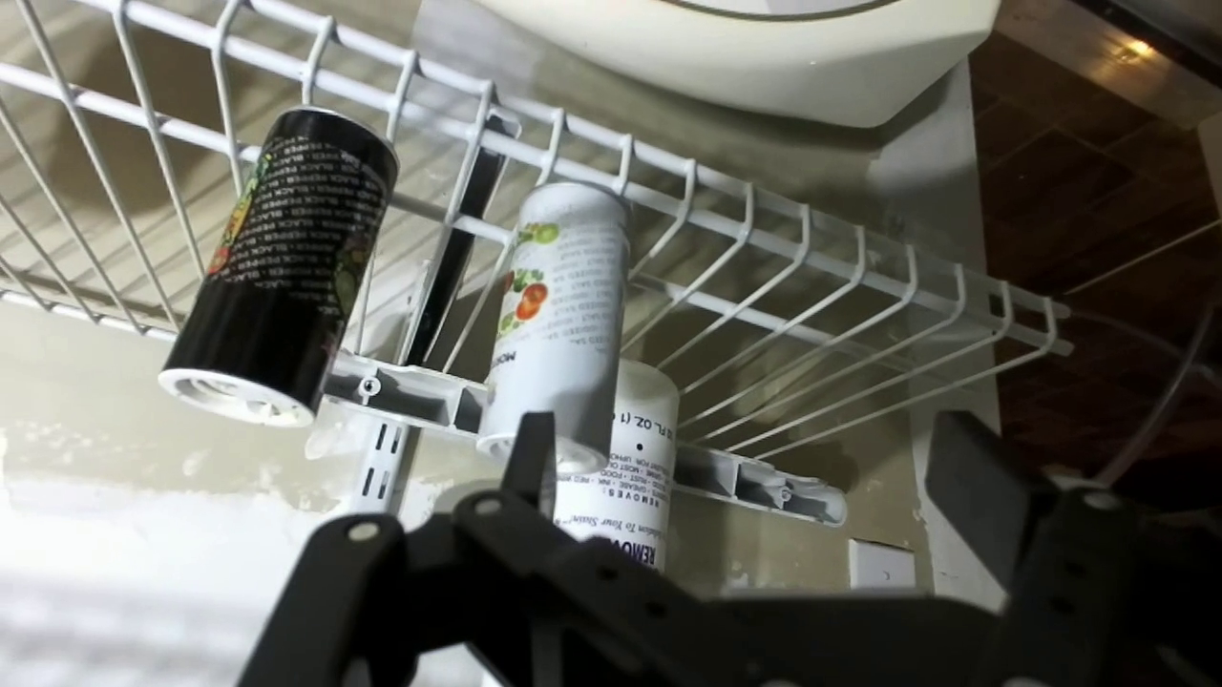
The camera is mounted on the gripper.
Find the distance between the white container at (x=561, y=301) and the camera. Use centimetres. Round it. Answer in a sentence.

The white container at (x=561, y=301) appears at a camera distance of 22 centimetres.

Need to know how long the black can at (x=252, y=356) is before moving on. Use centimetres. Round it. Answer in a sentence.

The actual length of the black can at (x=252, y=356) is close to 10 centimetres.

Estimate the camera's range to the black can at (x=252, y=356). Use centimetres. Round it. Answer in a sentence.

The photo places the black can at (x=252, y=356) at a depth of 19 centimetres.

